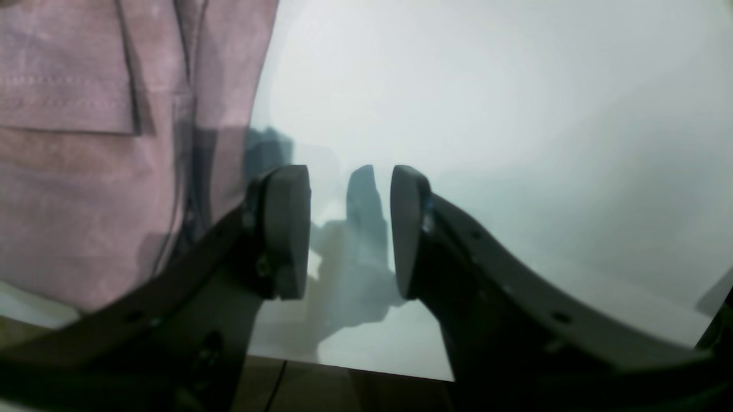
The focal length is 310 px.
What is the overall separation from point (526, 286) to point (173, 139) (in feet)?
0.39

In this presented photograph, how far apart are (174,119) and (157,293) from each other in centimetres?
7.1

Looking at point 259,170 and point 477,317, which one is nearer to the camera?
point 477,317

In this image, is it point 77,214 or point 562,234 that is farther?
point 562,234

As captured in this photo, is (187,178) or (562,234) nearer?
(187,178)

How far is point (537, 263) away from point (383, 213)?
10.6 cm

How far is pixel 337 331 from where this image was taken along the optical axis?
6.76 inches

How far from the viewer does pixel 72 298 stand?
0.13m

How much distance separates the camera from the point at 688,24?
0.475 ft

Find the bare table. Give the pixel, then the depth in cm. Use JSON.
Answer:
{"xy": [516, 115], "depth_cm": 14.3}

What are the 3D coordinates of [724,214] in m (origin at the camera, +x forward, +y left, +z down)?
(0.214, -0.249, 0.006)

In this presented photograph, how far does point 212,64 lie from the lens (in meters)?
0.11

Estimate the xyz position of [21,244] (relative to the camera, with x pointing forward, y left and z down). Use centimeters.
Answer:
(11.4, 12.9, 1.4)

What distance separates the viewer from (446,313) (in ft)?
0.27

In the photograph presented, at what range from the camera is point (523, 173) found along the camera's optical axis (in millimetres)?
157

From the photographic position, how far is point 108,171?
0.11 m

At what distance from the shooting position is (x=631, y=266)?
211mm

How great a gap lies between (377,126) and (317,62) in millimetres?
33
